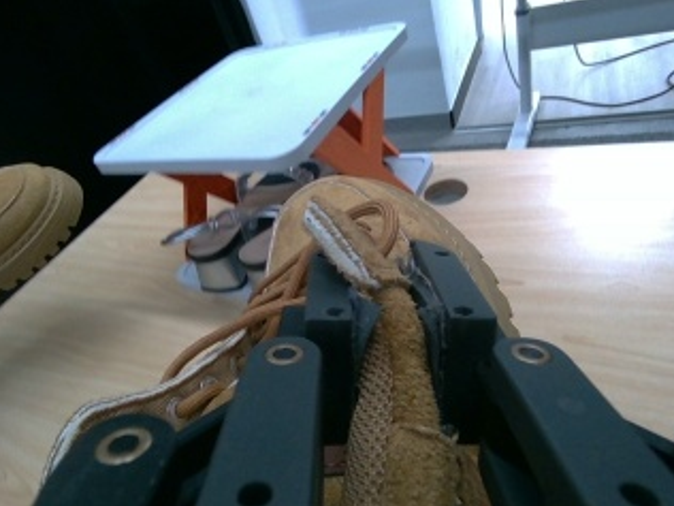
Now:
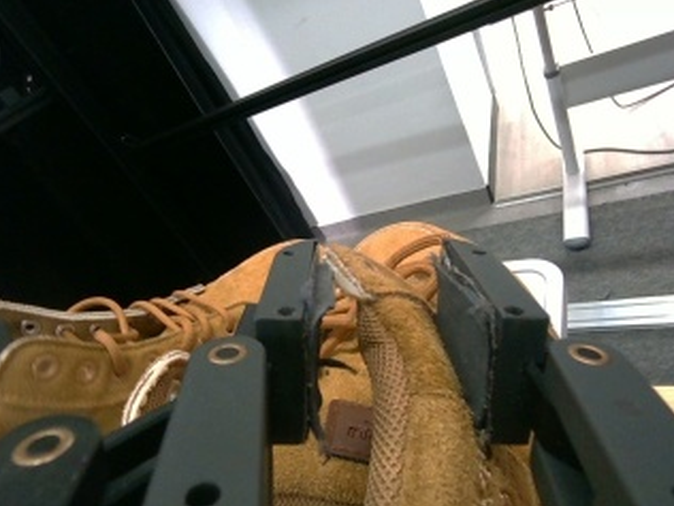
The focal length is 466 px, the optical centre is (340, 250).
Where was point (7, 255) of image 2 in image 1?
[11, 73]
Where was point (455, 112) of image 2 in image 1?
[433, 33]
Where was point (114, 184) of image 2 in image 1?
[113, 36]
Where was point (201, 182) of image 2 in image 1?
[193, 52]
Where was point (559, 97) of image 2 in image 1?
[525, 36]
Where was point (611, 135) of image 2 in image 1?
[567, 86]
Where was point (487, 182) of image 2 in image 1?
[451, 108]
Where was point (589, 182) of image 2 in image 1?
[537, 121]
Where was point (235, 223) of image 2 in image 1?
hidden
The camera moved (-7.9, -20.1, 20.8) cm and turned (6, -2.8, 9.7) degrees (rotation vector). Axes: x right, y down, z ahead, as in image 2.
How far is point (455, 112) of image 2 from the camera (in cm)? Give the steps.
Match in image 1: (433, 33)
Lens distortion: small
Without the rotation = (433, 33) rotated by (-6, 2.8, -9.7) degrees = (420, 74)
Disparity in y = 74 - 112 = -38 px
Pixels from centre = 74 - 250 = -176 px
Depth = (focal length * move down - pixels from centre * move ahead) / disparity = (466 * (-20.1) - (-176) * 20.8) / (-38) = (-9366.6 - (-3660.8)) / (-38) = -5705.8 / (-38) = 150.2 cm
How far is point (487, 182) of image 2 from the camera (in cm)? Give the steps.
Match in image 1: (451, 108)
Lens distortion: small
Without the rotation = (451, 108) rotated by (-6, 2.8, -9.7) degrees = (451, 140)
Disparity in y = 140 - 182 = -42 px
Pixels from centre = 140 - 250 = -110 px
Depth = (focal length * move down - pixels from centre * move ahead) / disparity = (466 * (-20.1) - (-110) * 20.8) / (-42) = (-9366.6 - (-2288)) / (-42) = -7078.6 / (-42) = 168.5 cm
